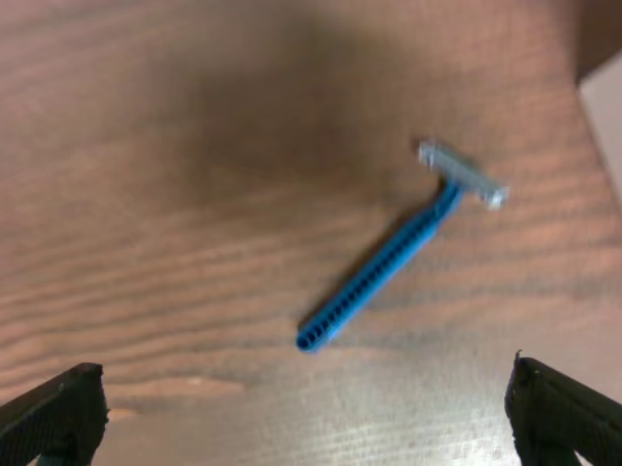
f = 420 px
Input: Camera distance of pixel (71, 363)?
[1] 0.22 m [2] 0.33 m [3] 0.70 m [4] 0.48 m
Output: [1]
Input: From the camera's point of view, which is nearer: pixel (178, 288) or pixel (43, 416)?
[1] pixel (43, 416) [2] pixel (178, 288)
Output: [1]
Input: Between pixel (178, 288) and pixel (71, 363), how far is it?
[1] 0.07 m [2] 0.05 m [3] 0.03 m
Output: [1]
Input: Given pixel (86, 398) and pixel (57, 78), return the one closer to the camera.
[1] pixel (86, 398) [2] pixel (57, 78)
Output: [1]
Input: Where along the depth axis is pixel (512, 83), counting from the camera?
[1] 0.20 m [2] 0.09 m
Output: [1]
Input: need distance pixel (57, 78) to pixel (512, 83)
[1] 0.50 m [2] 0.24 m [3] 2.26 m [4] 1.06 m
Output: [2]
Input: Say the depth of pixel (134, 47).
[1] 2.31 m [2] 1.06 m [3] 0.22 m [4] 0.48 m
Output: [3]
